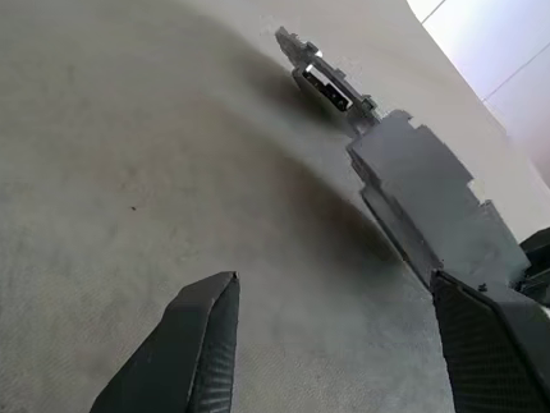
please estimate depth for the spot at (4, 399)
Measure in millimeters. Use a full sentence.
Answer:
From the viewpoint of this photo, the spot at (4, 399) is 96 millimeters away.
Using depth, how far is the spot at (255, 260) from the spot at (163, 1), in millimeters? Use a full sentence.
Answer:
The distance of the spot at (255, 260) from the spot at (163, 1) is about 152 millimeters.
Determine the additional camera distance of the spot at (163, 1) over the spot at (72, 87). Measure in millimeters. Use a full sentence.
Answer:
The spot at (163, 1) is more remote from the camera than the spot at (72, 87) by 84 millimeters.
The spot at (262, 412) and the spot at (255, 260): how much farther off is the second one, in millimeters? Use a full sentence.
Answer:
Subtracting the depth of the spot at (262, 412) from that of the spot at (255, 260) gives 37 millimeters.
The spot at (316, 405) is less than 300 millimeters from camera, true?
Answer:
Yes.
